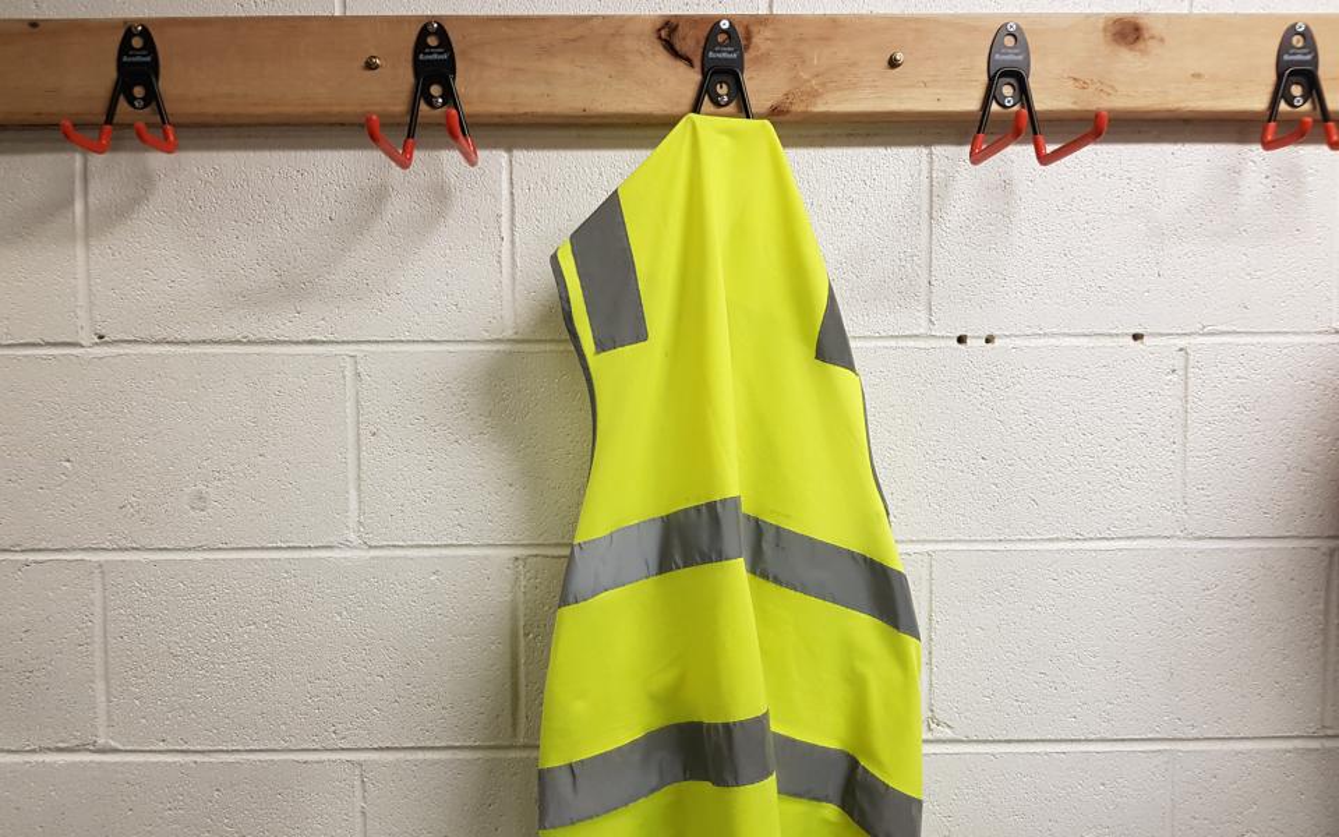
the white concrete block near x=296, y=240 z-depth	864mm
measured depth of the reflective silver stripe on vest near x=756, y=553	788mm
lens-to-double-prong hook near x=431, y=96 distance	814mm
the point at x=1074, y=680 depth value	887mm
the point at x=918, y=479 observed depth	881mm
